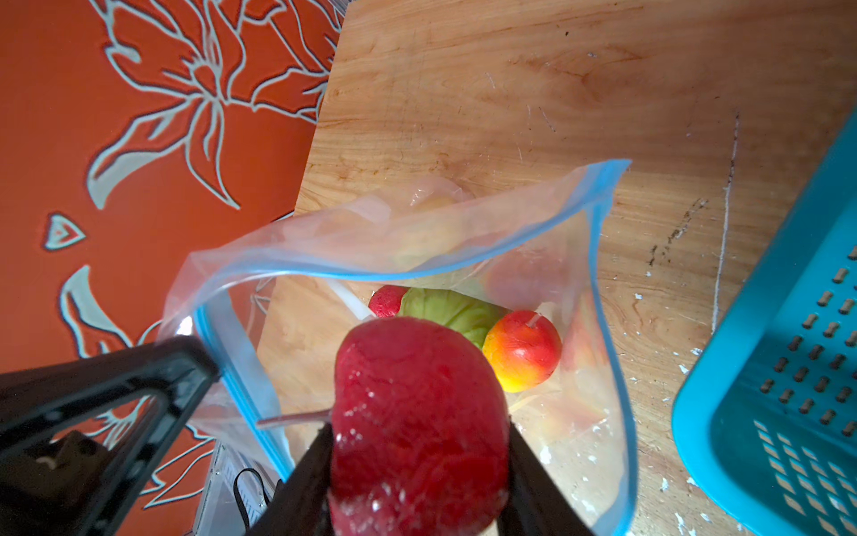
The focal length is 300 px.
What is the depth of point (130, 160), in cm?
40.7
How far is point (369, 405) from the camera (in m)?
0.07
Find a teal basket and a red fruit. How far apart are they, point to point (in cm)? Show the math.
Teal basket: at (766, 403), depth ≈ 19.6 cm
Red fruit: at (421, 416), depth ≈ 7.0 cm
Difference across the image ≈ 23.2 cm
Depth difference = 19.6 − 7.0 = 12.6 cm
Distance = √(difference across the image² + depth difference²) = √(23.2² + 12.6²) = 26.4 cm
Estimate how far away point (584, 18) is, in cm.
29.8
